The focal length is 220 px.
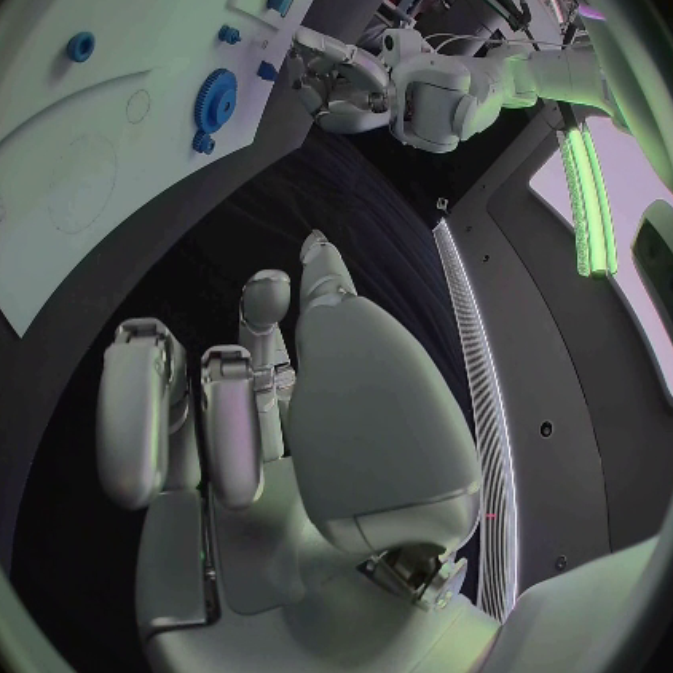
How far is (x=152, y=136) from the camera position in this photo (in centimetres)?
10.8

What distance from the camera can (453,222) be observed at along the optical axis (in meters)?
2.357

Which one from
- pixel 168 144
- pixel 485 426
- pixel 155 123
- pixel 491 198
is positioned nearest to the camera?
pixel 155 123

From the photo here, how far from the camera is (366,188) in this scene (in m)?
1.800

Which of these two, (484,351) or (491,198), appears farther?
(491,198)

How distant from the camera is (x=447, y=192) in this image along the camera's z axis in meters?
2.412

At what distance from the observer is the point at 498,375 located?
120.4 centimetres

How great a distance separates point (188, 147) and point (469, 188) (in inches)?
127.25

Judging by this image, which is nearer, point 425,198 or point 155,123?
point 155,123

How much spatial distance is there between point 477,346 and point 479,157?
7.066 ft

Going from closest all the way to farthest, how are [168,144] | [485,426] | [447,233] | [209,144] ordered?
1. [168,144]
2. [209,144]
3. [485,426]
4. [447,233]

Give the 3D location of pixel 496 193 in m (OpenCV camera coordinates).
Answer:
(1.827, -1.246, 1.839)

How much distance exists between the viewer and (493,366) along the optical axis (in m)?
1.262

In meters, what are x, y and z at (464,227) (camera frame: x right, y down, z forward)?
(1.509, -0.993, 2.140)

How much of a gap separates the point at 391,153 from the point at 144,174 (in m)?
2.869

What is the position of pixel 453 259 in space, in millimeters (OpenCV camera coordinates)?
(1276, -654, 2089)

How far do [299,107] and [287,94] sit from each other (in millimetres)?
116

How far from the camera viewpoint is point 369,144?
223.5 cm

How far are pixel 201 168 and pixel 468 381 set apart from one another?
1.712 metres

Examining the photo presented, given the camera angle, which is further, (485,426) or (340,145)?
(340,145)

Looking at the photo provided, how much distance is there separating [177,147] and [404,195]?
9.559ft

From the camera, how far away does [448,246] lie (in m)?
2.252

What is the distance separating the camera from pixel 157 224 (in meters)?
0.192
